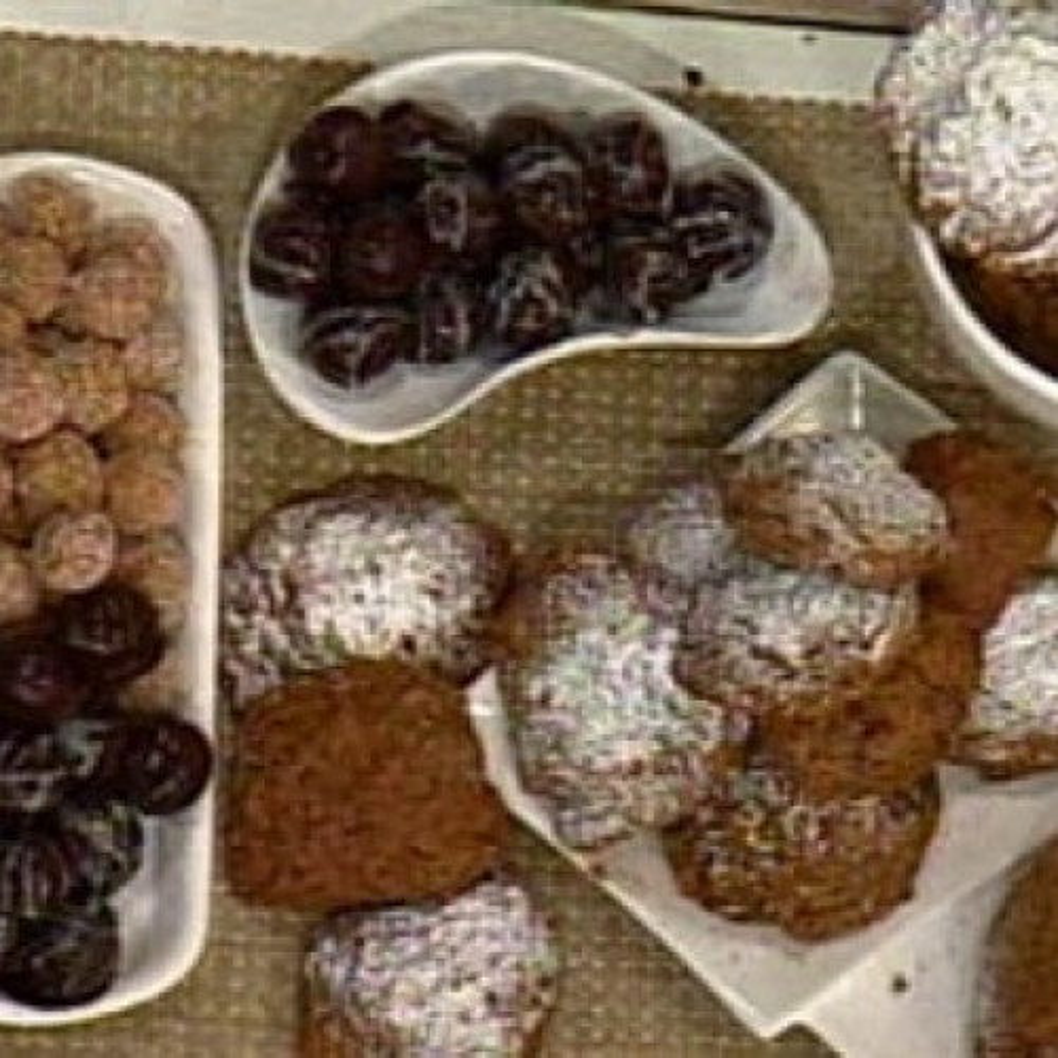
**Question:** Length of the white curved ceramic dish at [455, 390], in m? Number only.
**Answer:** 0.15

**Question:** I'm curious how long the chocolate truffle at [358, 343] is. Use m. Number only.
**Answer:** 0.03

**Question:** How wide is the dark chocolate truffle at [720, 225], so I know how far to open the claw, in m? Number only.
**Answer:** 0.03

**Question:** the oatmeal cookie at [360, 792] how wide
Use m. Number only.
**Answer:** 0.07

